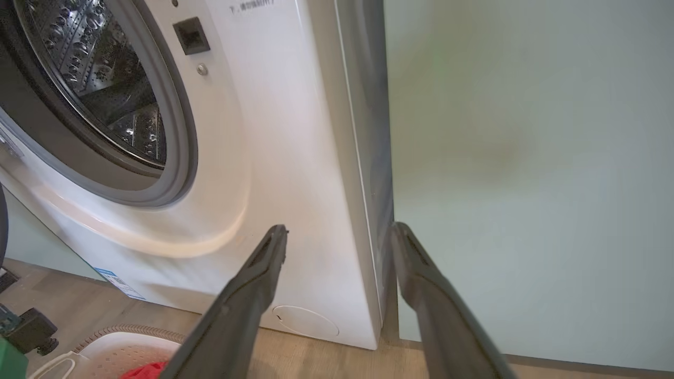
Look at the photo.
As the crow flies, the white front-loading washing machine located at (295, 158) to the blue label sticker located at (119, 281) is 599 mm.
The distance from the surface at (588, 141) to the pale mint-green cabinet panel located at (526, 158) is 35 mm.
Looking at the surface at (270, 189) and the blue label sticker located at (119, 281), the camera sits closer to the surface at (270, 189).
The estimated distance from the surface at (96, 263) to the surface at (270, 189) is 542 mm.
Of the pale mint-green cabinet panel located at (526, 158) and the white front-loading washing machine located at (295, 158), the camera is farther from the white front-loading washing machine.
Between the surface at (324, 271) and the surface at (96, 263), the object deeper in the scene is the surface at (96, 263).
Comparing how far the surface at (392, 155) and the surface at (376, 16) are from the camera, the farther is the surface at (392, 155).
